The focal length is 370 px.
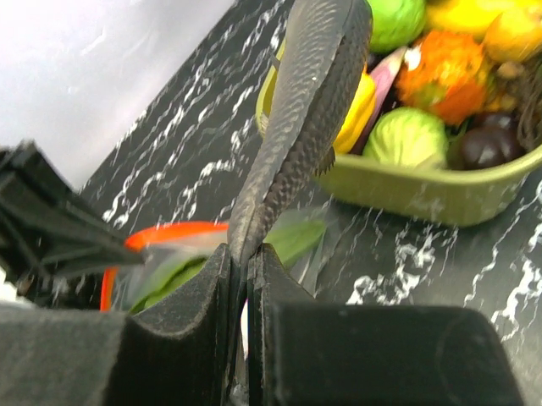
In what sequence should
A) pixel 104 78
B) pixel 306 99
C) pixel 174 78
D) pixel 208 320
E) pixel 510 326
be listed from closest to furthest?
pixel 208 320, pixel 306 99, pixel 510 326, pixel 104 78, pixel 174 78

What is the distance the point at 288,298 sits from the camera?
8.6 cm

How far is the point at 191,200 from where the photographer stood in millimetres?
609

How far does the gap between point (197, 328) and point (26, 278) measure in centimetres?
29.6

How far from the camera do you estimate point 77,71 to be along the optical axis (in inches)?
26.33

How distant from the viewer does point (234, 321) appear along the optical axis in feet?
0.355

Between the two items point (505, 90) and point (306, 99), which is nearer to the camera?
point (306, 99)

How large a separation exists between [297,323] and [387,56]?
1.464 feet

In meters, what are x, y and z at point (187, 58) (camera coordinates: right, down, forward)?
(-0.176, -0.303, 0.769)

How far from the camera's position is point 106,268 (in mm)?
308

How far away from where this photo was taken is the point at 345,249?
1.543ft

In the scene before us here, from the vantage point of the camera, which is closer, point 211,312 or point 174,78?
point 211,312

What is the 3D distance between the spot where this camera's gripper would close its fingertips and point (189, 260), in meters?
0.177

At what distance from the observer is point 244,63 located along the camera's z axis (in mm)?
689

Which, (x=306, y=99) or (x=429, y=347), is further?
(x=306, y=99)

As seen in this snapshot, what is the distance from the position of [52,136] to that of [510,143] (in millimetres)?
738

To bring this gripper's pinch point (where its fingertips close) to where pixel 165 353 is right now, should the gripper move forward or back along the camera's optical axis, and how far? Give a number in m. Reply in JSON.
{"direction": "back", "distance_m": 0.103}

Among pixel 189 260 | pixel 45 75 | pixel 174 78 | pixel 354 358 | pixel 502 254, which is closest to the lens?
pixel 354 358

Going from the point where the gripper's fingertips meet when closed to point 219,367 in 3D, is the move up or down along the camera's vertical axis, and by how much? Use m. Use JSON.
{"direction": "down", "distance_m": 0.026}

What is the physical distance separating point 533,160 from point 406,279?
20.5 centimetres

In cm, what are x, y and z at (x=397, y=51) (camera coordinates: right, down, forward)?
(14.2, -17.1, 41.4)

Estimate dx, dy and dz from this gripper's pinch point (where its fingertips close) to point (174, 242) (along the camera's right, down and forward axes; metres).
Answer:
(-0.070, 0.014, 0.156)

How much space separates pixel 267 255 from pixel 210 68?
0.675 m

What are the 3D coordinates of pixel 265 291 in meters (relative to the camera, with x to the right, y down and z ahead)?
(-0.001, 0.022, 0.091)

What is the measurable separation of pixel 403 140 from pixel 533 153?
0.120m

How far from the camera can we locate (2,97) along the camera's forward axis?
1.994 ft

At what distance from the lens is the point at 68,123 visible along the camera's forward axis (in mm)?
705
